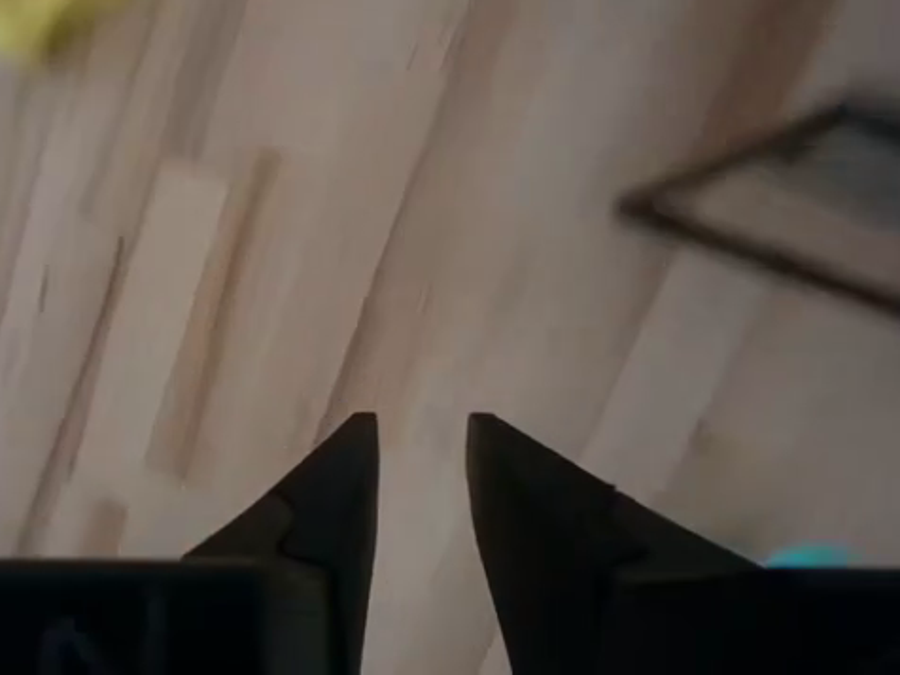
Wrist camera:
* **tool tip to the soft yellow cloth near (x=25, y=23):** 317 mm.
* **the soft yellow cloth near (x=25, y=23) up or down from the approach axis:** Up.
